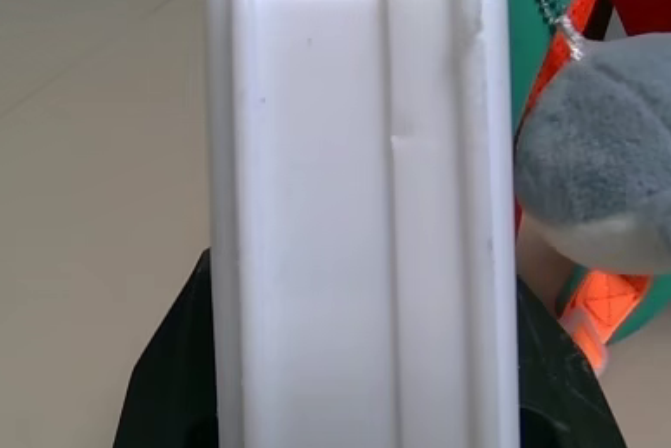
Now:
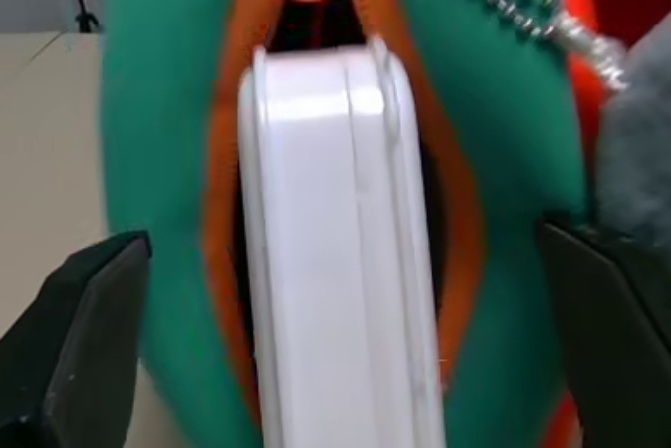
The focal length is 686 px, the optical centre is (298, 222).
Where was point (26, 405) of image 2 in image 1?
on the gripper
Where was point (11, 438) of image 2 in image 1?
on the gripper
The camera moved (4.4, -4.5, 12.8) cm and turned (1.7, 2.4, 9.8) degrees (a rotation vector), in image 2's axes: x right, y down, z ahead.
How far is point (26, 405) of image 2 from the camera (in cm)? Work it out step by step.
Match in image 1: it moves with the camera, so can't triangulate
Depth by eye ≈ 7.8 cm
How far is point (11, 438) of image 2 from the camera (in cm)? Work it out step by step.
Match in image 1: it moves with the camera, so can't triangulate
Depth by eye ≈ 7.6 cm
